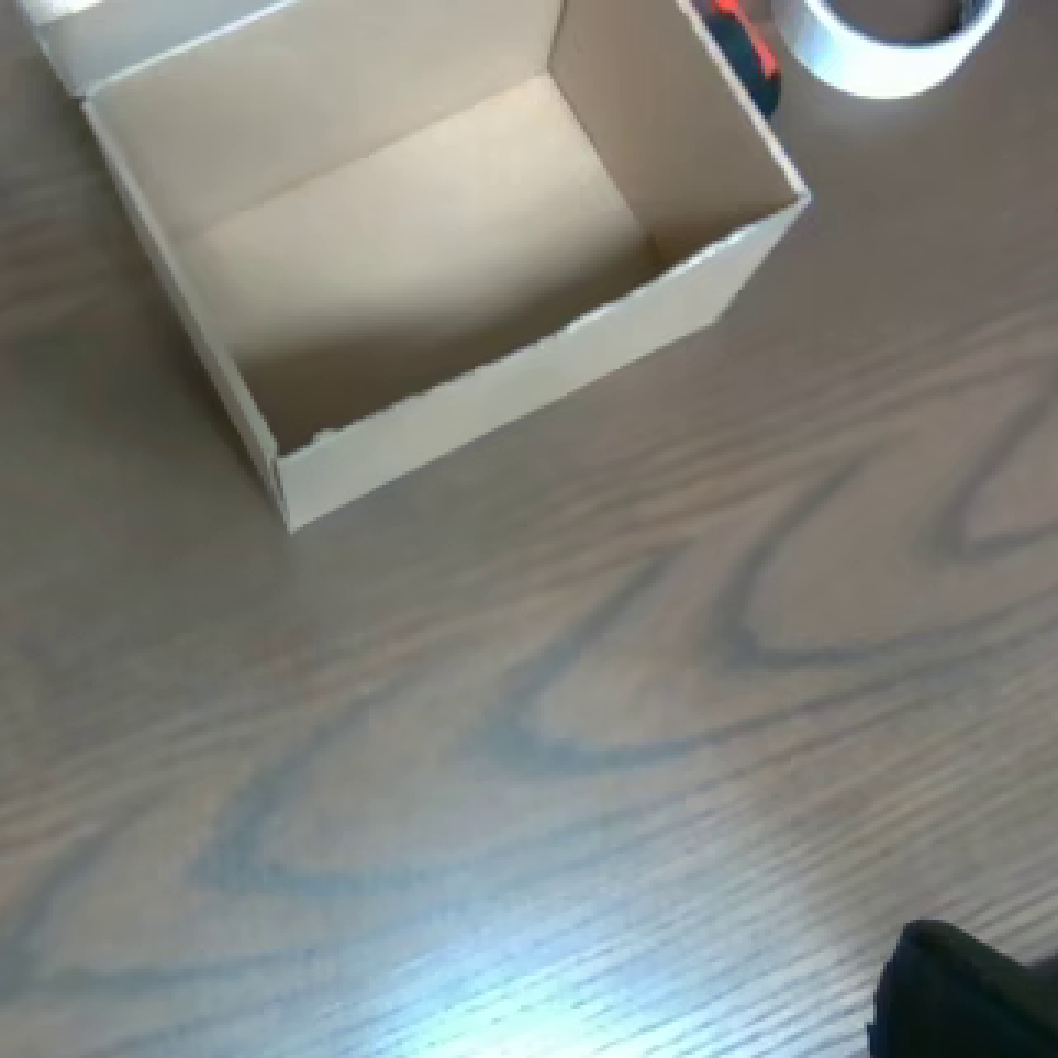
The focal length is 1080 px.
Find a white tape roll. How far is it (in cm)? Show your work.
Position in the image: (878, 67)
Opposite edges: (792, 49), (973, 49)
Apparent size = 973 - 792 = 181 px
Actual size ≈ 7.1 cm
Depth = focal length × actual size / apparent size = 1080 × 7.1 / 181 = 42.4 cm
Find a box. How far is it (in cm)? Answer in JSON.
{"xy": [459, 192], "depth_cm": 44.0}
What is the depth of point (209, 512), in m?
0.417
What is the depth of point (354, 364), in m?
0.427
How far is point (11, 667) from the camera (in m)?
0.405
